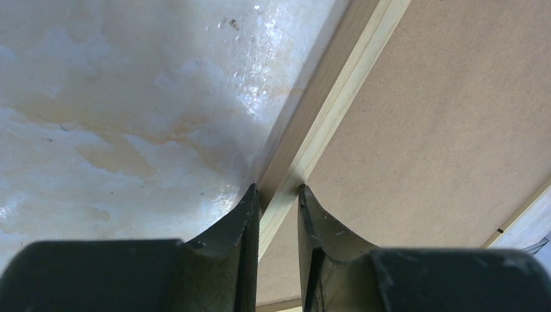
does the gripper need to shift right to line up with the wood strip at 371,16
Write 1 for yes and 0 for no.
1
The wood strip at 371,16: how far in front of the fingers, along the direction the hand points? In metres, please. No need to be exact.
about 0.03 metres
